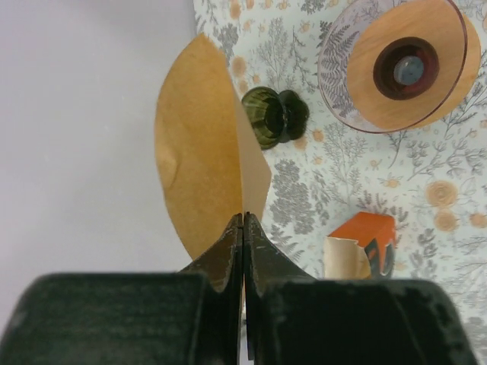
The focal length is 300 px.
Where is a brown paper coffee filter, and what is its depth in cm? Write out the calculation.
Location: (408, 20)
Edges: (371, 24), (445, 99)
Apparent size = sqrt((445 - 371)^2 + (99 - 24)^2) = 105 px
True size ≈ 10.7 cm
Distance = focal length * true size / apparent size = 300 * 10.7 / 105 = 30.6 cm
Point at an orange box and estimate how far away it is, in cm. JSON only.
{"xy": [359, 250], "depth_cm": 38.3}
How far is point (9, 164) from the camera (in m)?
0.440
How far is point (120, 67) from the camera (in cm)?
55.7
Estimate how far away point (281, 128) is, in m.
0.550
